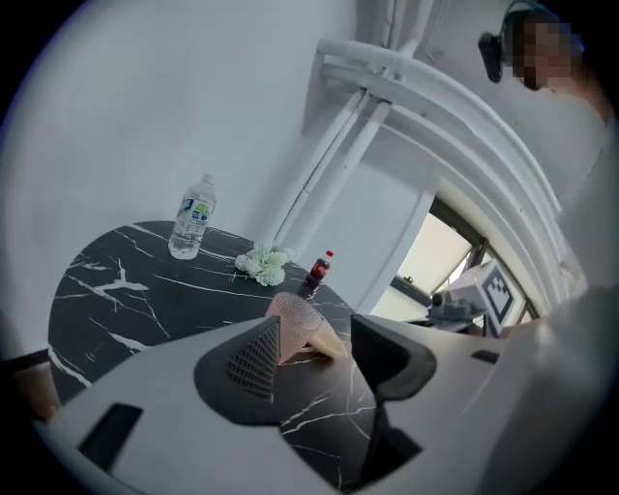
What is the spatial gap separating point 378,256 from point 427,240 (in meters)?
0.846

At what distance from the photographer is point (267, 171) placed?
36.32 inches

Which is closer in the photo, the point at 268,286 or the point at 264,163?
the point at 268,286

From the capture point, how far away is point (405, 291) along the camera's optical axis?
1174 millimetres

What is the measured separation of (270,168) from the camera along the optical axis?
3.051ft

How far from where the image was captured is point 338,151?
0.795m

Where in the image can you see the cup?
(296, 325)

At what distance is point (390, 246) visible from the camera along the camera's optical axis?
0.927m

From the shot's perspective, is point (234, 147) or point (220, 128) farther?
point (234, 147)

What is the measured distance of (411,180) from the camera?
0.880 m

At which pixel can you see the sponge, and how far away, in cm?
[329, 341], 26.8 cm

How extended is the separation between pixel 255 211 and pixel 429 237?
66.05 inches

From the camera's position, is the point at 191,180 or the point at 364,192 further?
the point at 364,192

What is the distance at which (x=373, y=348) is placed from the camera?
0.080 metres

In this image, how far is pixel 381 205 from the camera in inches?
36.41

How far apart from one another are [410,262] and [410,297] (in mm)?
384

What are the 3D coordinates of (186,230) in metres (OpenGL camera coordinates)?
(-0.262, 0.033, -0.251)

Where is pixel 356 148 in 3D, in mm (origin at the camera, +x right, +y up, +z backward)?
(271, 582, -750)

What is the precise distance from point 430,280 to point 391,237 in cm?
100.3
